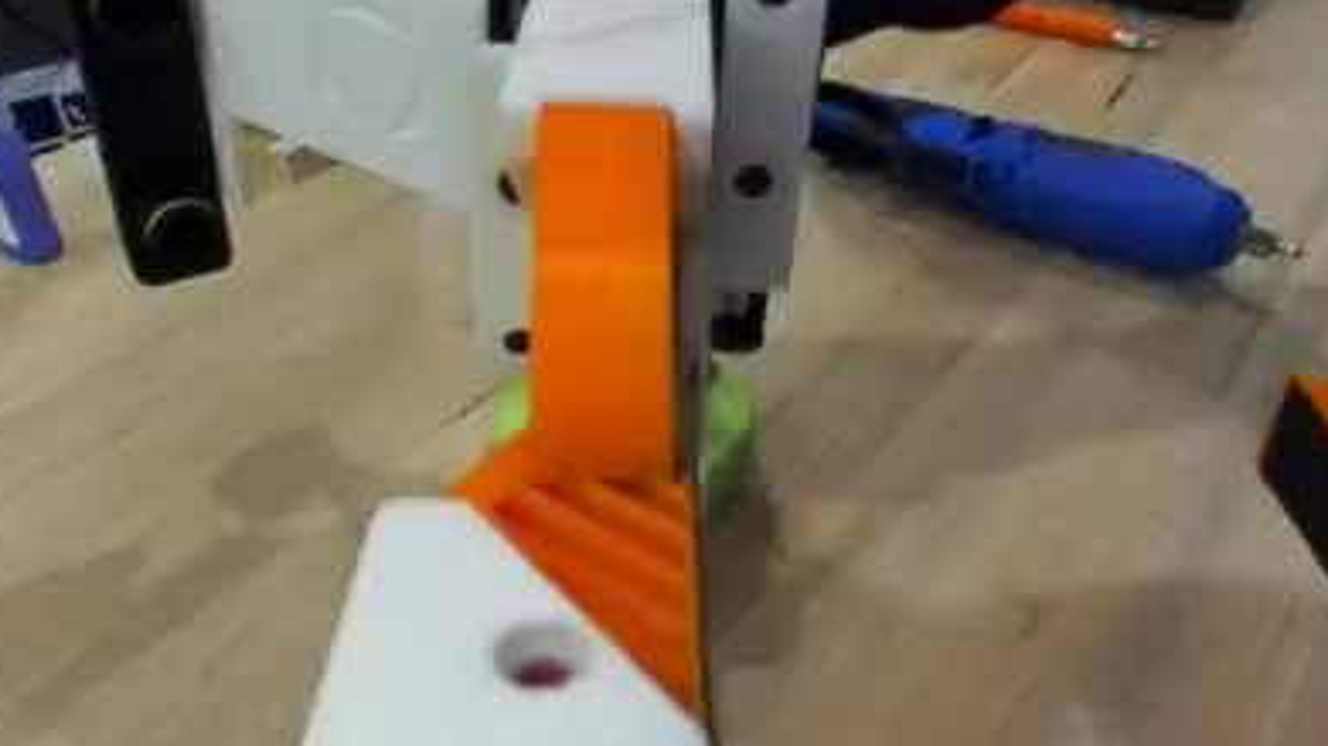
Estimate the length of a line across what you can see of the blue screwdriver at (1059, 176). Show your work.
Physical size ≈ 4.5 cm
Opposite edges: (1044, 240), (1070, 137)
Apparent size = √((1070 − 1044)² + (240 − 137)²) = 106 px
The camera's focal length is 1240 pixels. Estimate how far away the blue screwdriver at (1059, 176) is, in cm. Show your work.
Depth = focal length × physical size ÷ apparent size = 1240 × 4.5 ÷ 106 = 52.6 cm
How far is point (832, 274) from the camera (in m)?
0.529
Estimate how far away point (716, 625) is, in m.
0.374
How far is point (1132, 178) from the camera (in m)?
0.506
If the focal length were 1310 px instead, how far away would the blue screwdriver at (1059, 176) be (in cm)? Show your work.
Depth = focal length × physical size ÷ apparent size = 1310 × 4.5 ÷ 106 = 55.6 cm
